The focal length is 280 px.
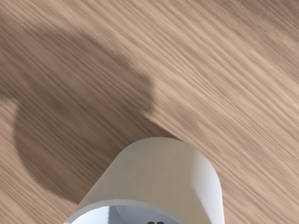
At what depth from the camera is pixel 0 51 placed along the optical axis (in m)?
0.22

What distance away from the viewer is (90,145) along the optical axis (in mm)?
228

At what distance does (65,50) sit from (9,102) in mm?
71

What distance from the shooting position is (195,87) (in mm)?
201

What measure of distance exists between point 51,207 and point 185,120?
147 mm

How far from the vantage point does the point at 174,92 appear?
205mm

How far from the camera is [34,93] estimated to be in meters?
0.23

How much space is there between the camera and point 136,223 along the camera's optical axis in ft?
0.76

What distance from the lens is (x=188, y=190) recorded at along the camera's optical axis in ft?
0.49

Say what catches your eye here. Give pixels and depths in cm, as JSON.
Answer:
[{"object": "mug", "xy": [155, 187], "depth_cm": 14.0}]

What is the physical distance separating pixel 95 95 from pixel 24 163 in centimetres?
9.5

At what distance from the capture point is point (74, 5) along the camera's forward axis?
20.4 centimetres

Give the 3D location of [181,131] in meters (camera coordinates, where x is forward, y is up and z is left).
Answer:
(0.210, -0.014, -0.023)

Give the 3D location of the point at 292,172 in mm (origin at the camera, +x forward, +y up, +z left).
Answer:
(202, -42, -99)
